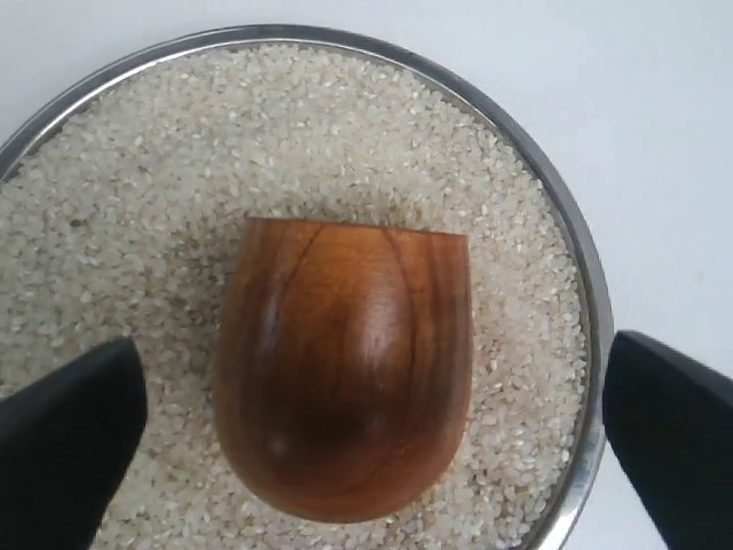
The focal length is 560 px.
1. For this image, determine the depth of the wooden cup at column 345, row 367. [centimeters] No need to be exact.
13
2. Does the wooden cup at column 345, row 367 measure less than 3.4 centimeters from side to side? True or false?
false
